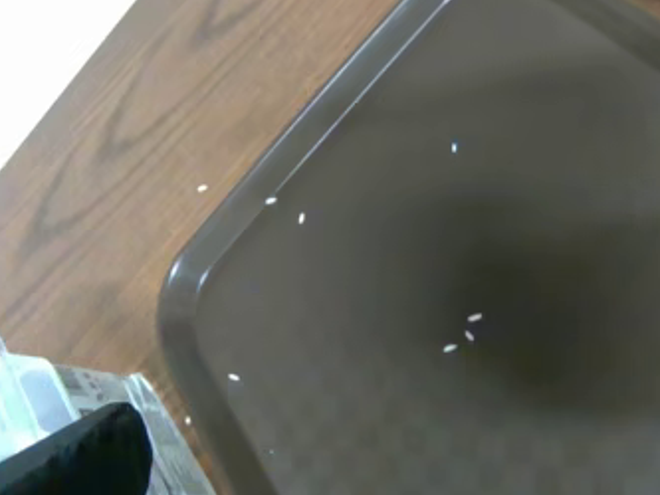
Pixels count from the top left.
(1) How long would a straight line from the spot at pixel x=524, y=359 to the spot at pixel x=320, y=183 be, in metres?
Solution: Around 0.158 m.
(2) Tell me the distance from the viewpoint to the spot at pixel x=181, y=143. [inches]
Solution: I'd estimate 18.1 in.
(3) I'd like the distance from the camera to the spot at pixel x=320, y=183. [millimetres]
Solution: 373 mm or so.
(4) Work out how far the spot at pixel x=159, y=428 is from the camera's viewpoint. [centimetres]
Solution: 37.5 cm.
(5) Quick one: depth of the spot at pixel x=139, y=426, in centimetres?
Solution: About 10.3 cm from the camera.
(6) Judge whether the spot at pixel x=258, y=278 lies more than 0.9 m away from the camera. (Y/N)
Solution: N
